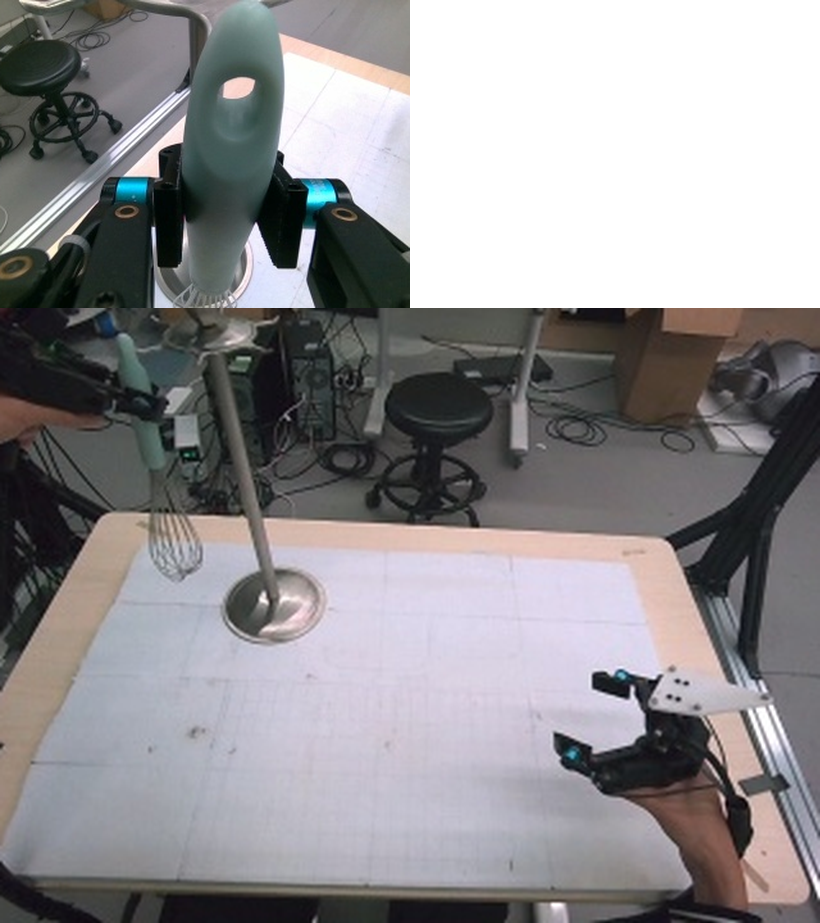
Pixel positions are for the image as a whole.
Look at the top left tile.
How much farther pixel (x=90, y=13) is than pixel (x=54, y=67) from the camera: 108 centimeters.
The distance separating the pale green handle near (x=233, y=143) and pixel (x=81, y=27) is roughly 228 centimeters.
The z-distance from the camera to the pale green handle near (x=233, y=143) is 8 centimeters.
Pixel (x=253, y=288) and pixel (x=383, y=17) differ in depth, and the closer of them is pixel (x=253, y=288).
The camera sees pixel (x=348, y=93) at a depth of 64 centimeters.
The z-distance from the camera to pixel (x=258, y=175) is 8 centimeters.
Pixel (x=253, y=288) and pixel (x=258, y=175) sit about 36 centimeters from each other.
